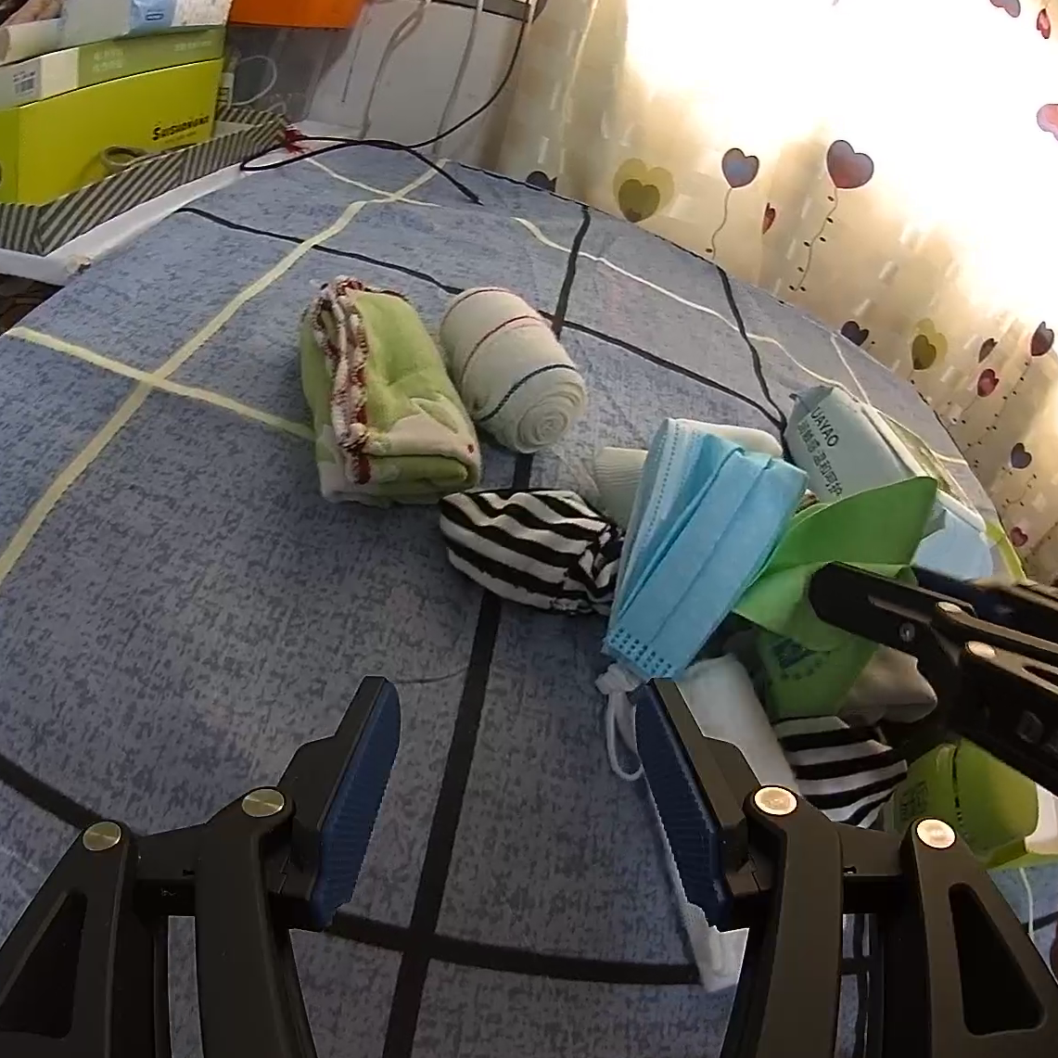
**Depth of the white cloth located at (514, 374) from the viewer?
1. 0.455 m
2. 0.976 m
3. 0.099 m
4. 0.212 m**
4

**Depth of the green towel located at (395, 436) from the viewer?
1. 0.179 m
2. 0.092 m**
1

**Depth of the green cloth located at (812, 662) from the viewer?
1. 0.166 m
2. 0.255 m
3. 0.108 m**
1

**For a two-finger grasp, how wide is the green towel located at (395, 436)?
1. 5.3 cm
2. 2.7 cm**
1

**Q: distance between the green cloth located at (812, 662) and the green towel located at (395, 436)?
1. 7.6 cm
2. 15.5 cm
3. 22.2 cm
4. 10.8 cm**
2

